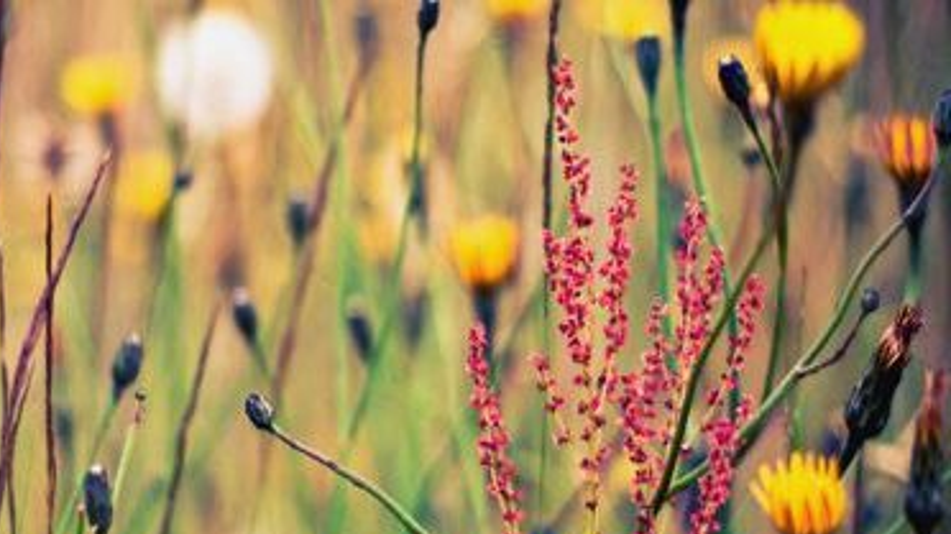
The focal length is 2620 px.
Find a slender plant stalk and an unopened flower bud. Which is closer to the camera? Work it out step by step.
Slender plant stalk: pixel (177, 471), depth ≈ 47.0 cm
Unopened flower bud: pixel (880, 384), depth ≈ 40.7 cm
Depths: 40.7 < 47.0
Answer: unopened flower bud
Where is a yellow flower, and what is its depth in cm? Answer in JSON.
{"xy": [804, 499], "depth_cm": 39.3}
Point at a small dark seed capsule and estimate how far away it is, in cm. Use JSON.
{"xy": [98, 502], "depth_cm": 42.9}
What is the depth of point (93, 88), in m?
0.72
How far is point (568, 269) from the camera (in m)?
0.41
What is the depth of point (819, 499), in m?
0.39
